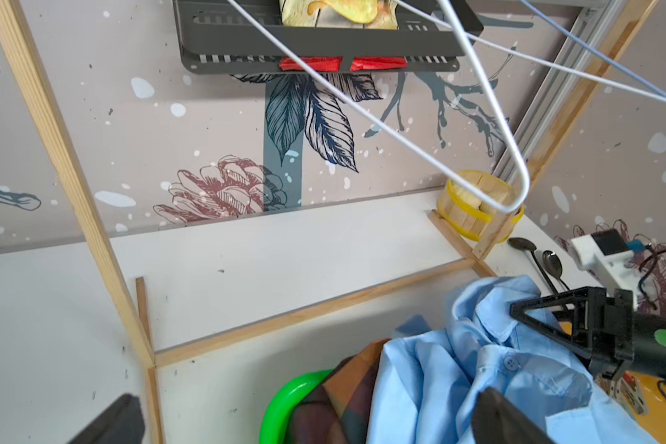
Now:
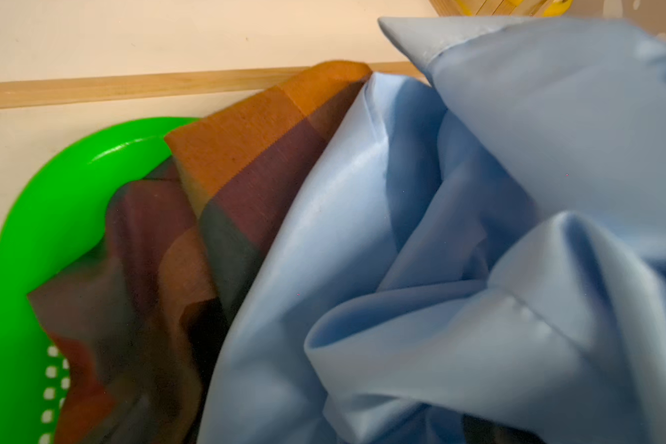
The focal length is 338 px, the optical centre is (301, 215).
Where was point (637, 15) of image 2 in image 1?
[576, 205]
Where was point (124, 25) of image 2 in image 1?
[259, 284]
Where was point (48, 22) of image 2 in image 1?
[222, 291]
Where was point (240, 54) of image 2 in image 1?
[322, 289]
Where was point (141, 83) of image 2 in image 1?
[275, 321]
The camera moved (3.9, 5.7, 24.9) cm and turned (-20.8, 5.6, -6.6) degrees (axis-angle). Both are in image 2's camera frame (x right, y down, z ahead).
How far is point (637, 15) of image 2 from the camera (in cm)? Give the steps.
In image 1: (576, 205)
Lens distortion: small, but non-square pixels can throw off triangulation
Depth ≈ 53.3 cm
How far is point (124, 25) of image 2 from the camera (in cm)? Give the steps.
In image 1: (259, 284)
Lens distortion: small, but non-square pixels can throw off triangulation
Depth ≈ 32.0 cm
